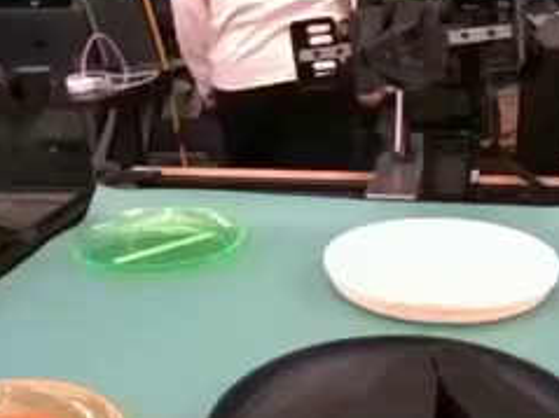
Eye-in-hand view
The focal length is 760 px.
Which lies at the greater depth: point (83, 412) or point (83, 351)?
[a] point (83, 412)
[b] point (83, 351)
Answer: b
What's the range from the camera to point (389, 365)?
[a] 113.7 centimeters
[b] 175.6 centimeters
[c] 73.6 centimeters
[d] 47.6 centimeters
Answer: d
By how much does the camera's distance to point (518, 323) exceed its distance to point (522, 370)?
[a] 38.6 centimeters
[b] 17.7 centimeters
[c] 8.1 centimeters
Answer: c
between point (134, 407) and point (78, 349) which is further from camera
[a] point (134, 407)
[b] point (78, 349)
Answer: b
How far apart, point to point, are point (78, 349) and point (134, 407)?
[a] 8.8 centimeters
[b] 6.1 centimeters
Answer: a
How much distance lies between point (522, 370) and point (518, 323), point to point?
[a] 4.9 centimeters
[b] 8.6 centimeters
[c] 2.8 centimeters
Answer: b
